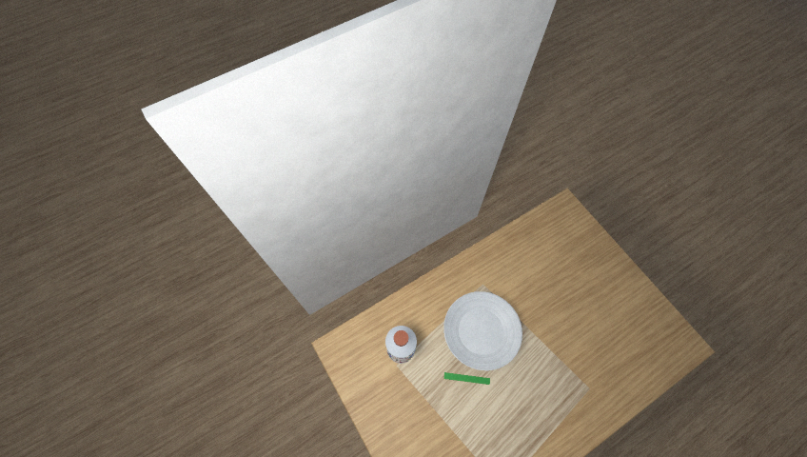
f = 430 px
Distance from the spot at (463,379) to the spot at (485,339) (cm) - 10.4 centimetres
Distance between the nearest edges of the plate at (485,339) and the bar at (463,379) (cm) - 2.2 centimetres
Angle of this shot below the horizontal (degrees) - 65 deg
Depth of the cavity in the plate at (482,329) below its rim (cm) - 2.0 centimetres
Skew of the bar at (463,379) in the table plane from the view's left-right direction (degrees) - 7 deg
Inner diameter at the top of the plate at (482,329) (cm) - 17.4 centimetres
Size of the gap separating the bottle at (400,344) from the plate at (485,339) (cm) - 6.9 centimetres
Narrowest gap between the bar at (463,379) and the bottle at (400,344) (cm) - 7.7 centimetres
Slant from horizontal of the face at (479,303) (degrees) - 28 deg
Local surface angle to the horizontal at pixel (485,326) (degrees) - 0 deg
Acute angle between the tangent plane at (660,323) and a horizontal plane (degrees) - 0 deg
